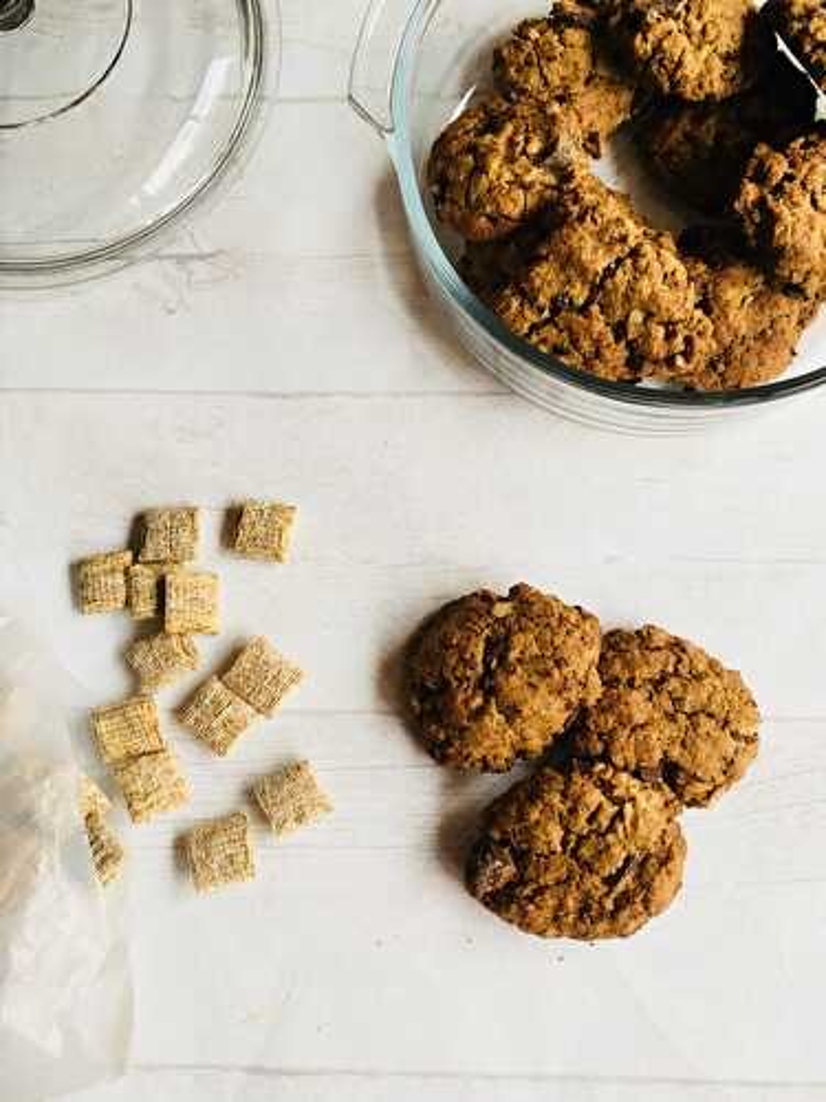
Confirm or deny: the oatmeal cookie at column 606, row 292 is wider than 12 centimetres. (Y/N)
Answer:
N.
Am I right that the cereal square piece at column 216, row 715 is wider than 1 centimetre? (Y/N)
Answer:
Y.
